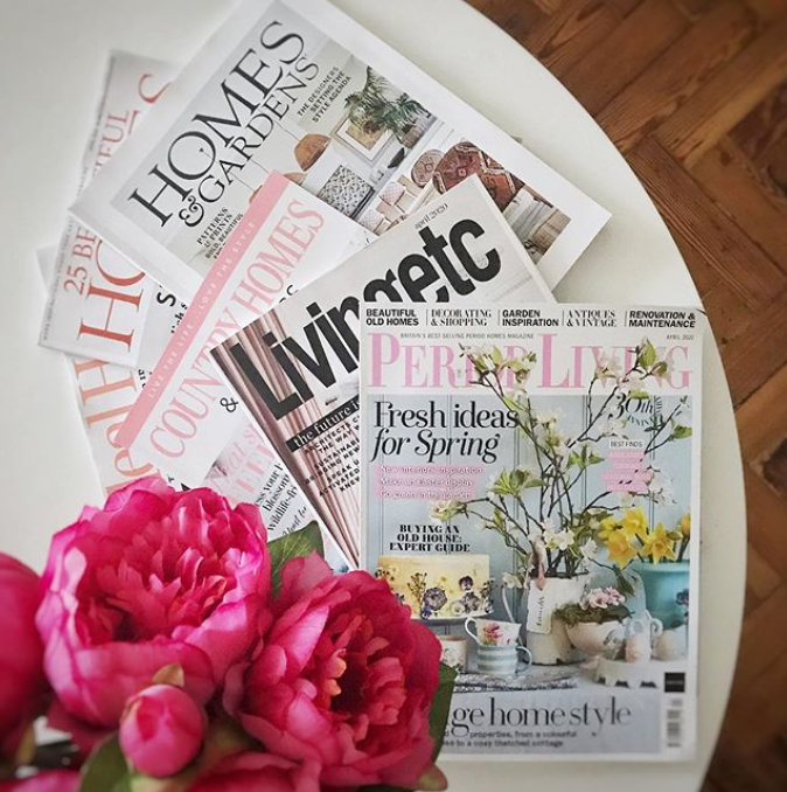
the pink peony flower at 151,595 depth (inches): 25.1
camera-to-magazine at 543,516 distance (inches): 34.8
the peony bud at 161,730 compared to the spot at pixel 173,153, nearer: peony bud at 161,730
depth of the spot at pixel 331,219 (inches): 35.1
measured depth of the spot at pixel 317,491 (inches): 35.2
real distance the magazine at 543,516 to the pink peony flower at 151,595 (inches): 12.7
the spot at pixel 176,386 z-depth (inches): 35.4
